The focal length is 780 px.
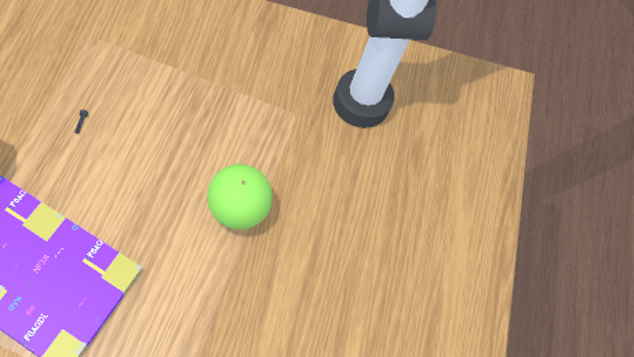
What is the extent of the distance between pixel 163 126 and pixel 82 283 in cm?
23.3

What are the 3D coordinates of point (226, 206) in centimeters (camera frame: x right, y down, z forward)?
(-10.3, 3.2, 89.2)

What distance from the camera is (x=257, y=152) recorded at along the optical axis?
3.274ft

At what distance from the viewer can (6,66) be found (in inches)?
38.79

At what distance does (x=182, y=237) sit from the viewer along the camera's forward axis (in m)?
0.93

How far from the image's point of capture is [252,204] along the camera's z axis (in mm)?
895

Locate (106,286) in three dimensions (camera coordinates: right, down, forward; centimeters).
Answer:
(-23.8, 12.3, 87.3)

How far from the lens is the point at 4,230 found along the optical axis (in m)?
0.88

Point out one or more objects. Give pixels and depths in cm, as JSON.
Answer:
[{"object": "book", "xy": [32, 273], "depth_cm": 86.2}]

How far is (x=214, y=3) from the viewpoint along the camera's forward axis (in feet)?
3.58

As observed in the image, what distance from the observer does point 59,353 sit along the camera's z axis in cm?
83.1

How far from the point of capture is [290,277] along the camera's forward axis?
36.74 inches
